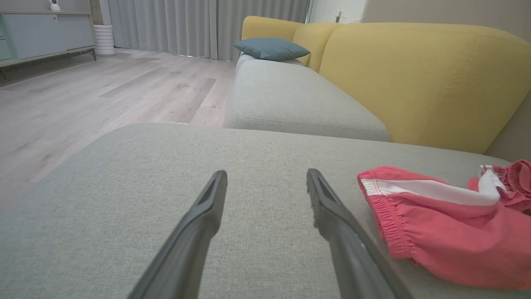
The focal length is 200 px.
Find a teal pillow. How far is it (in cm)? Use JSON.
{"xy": [275, 49], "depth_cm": 155.7}
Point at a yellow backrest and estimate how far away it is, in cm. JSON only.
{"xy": [437, 76], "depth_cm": 57.3}
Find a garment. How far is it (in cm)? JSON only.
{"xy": [449, 226], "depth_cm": 19.4}
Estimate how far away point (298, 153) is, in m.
0.370
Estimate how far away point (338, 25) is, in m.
1.463
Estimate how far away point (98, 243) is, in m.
0.192
